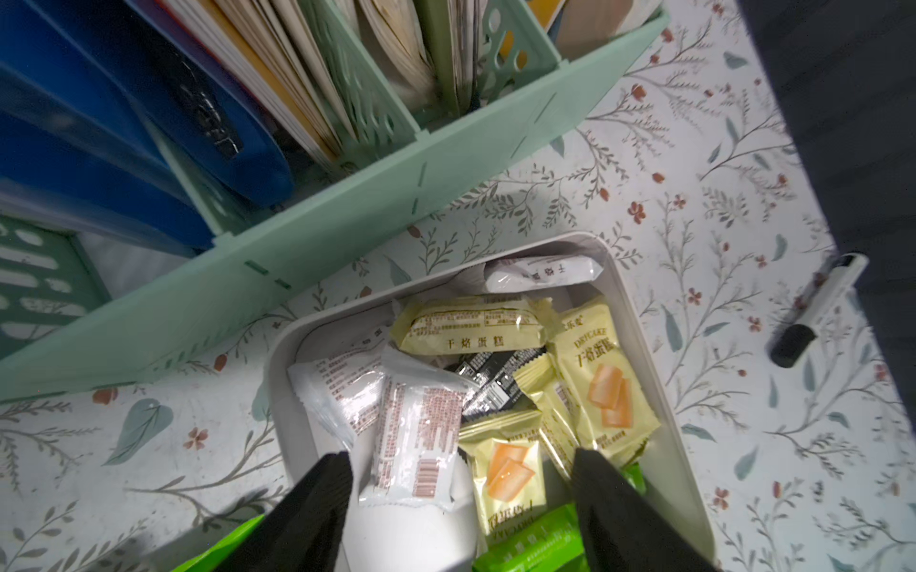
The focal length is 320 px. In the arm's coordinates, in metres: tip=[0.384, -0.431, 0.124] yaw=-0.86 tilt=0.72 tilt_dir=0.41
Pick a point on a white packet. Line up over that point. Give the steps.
White packet: at (416, 445)
Spot straight below the gripper: (419, 420)
Offset right in the image: about 0.000 m
Offset up in the image: about -0.013 m
Image right, in the arm's axes = (cos(yaw), sin(yaw)) = (cos(-0.86), sin(-0.86)) = (0.652, -0.758)
Image up, in the arm's axes = (-sin(yaw), cos(yaw)) = (0.758, 0.652)
Move = offset right * image right + offset up * image up = 0.000 * (0.652, -0.758) + (-0.013) * (0.758, 0.652) = (-0.010, -0.008) m
Target = tip + move = (0.384, -0.431) + (-0.010, -0.008) = (0.374, -0.439) m
Distance to move = sqrt((-0.010)^2 + (-0.008)^2) = 0.013 m
Lined up to begin with (within 0.02 m)? 0.013 < 0.02, so yes
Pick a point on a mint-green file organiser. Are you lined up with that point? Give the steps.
Mint-green file organiser: at (347, 212)
Spot straight below the gripper: (419, 420)
Offset right in the image: about -0.039 m
Offset up in the image: about 0.086 m
Image right, in the arm's axes = (cos(yaw), sin(yaw)) = (cos(-0.86), sin(-0.86)) = (0.652, -0.758)
Image up, in the arm's axes = (-sin(yaw), cos(yaw)) = (0.758, 0.652)
Move = offset right * image right + offset up * image up = -0.039 * (0.652, -0.758) + 0.086 * (0.758, 0.652) = (0.040, 0.086) m
Target = tip + move = (0.384, -0.431) + (0.040, 0.086) = (0.424, -0.345) m
Distance to move = sqrt(0.040^2 + 0.086^2) = 0.095 m
Lined up (within 0.02 m)? 0.095 >= 0.02, so no
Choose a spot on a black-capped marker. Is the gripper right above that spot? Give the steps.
Black-capped marker: at (817, 311)
Spot straight below the gripper: (419, 420)
Offset right in the image: about 0.337 m
Offset up in the image: about 0.067 m
Image right, in the arm's axes = (cos(yaw), sin(yaw)) = (cos(-0.86), sin(-0.86)) = (0.652, -0.758)
Image up, in the arm's axes = (-sin(yaw), cos(yaw)) = (0.758, 0.652)
Move = offset right * image right + offset up * image up = 0.337 * (0.652, -0.758) + 0.067 * (0.758, 0.652) = (0.271, -0.212) m
Target = tip + move = (0.384, -0.431) + (0.271, -0.212) = (0.655, -0.643) m
Distance to move = sqrt(0.271^2 + (-0.212)^2) = 0.344 m
Lined up (within 0.02 m)? 0.344 >= 0.02, so no
